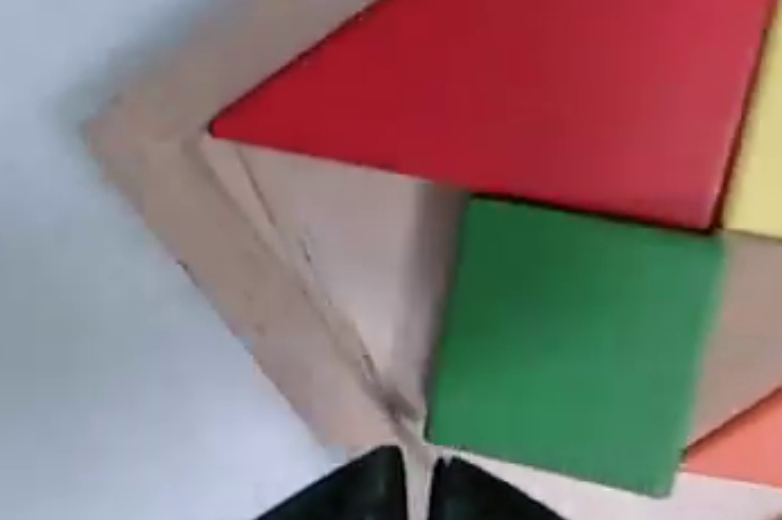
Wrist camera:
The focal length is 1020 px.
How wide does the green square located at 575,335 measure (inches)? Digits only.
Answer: 1.4
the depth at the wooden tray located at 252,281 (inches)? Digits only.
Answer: 5.9
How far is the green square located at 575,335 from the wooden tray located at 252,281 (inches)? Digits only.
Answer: 1.9
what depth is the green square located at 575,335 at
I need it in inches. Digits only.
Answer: 5.7
